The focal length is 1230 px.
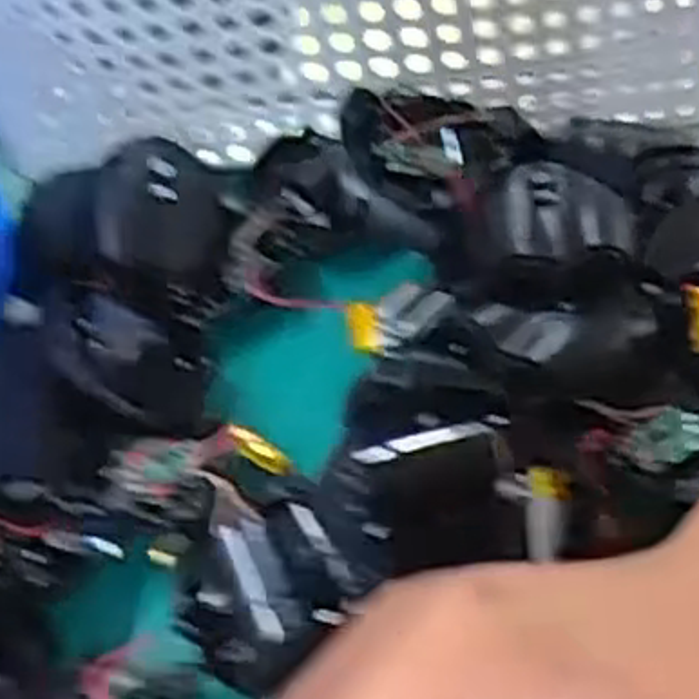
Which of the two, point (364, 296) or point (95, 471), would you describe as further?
point (364, 296)

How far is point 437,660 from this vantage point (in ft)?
0.603

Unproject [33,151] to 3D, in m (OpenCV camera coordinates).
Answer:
(-0.125, -0.079, 0.498)

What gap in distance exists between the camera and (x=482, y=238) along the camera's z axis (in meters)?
0.394

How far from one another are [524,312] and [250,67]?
15.0 cm

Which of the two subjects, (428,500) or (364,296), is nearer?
(428,500)

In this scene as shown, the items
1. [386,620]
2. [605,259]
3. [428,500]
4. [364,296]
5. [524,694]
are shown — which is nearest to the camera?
[524,694]

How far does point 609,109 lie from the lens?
45.4cm

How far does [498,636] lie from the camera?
0.615 feet

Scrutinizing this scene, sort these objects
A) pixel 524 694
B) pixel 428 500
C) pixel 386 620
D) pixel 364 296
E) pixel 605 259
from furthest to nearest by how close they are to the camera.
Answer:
pixel 364 296 > pixel 605 259 > pixel 428 500 > pixel 386 620 > pixel 524 694

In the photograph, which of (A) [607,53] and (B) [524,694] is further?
(A) [607,53]

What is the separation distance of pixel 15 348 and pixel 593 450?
19.8cm

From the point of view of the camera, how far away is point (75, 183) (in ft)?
1.545

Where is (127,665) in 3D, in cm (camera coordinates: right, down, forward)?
(-5.9, 8.4, 34.6)

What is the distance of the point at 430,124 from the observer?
1.384 feet

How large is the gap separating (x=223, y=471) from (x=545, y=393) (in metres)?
0.097

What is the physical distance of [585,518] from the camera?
0.342 metres

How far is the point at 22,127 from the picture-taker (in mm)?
490

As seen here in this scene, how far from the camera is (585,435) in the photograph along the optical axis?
1.151 ft

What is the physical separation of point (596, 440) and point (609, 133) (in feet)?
0.432

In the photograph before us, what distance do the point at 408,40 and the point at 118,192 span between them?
0.115m

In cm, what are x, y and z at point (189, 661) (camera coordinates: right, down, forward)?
(-4.2, 8.2, 33.7)

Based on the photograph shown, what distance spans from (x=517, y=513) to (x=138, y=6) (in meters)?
0.225
